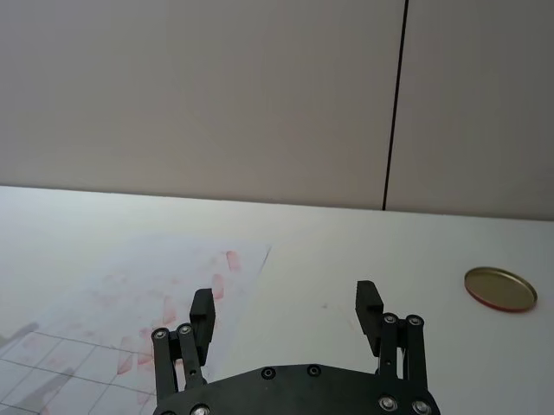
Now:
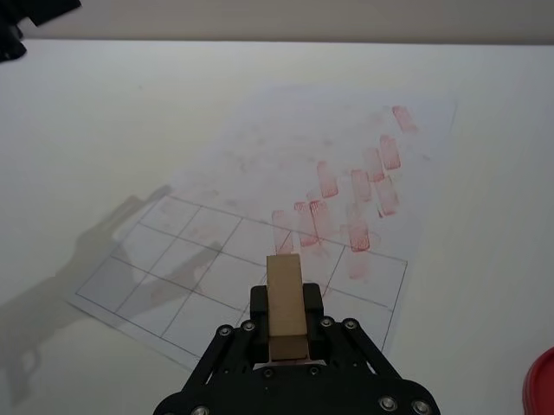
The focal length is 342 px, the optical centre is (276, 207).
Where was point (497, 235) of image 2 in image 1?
[273, 343]
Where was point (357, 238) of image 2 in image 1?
hidden
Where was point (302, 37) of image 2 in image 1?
[172, 195]
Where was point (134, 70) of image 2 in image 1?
[23, 216]
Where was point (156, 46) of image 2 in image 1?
[48, 195]
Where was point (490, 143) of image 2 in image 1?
[281, 278]
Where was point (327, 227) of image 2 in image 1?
hidden
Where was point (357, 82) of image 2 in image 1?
[205, 233]
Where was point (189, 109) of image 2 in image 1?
[68, 253]
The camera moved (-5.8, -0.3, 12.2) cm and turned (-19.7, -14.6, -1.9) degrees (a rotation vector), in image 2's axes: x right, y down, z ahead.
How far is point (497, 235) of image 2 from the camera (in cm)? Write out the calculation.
Match in image 1: (273, 343)
Lens distortion: small
With the camera's turn undone = (273, 343) rotated by (19.7, 14.6, 1.9) degrees = (357, 222)
Disparity in x = 357 − 497 = -140 px
Pixels from centre = 357 − 276 = 81 px
Depth = (focal length × move right − pixels from centre × move ahead) / disparity = (342 × (-5.8) − 81 × 12.2) / (-140) = (-1983.6 − 988.2) / (-140) = -2971.8 / (-140) = 21.2 cm
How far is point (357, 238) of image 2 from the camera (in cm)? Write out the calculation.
Match in image 1: hidden, so can't triangulate
Depth ≈ 22.6 cm
